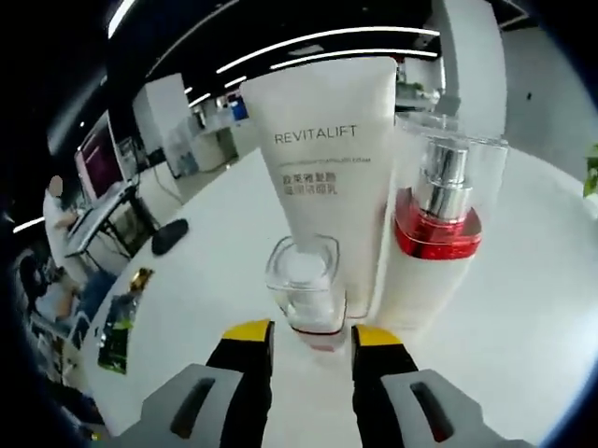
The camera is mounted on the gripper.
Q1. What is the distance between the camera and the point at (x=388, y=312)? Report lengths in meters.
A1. 0.105

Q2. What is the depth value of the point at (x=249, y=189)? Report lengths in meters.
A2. 0.434

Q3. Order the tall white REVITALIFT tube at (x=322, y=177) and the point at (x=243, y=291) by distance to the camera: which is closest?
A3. tall white REVITALIFT tube at (x=322, y=177)

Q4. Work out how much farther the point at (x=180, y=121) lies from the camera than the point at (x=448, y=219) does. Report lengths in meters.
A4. 2.726

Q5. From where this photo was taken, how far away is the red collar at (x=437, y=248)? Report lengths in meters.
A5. 0.064

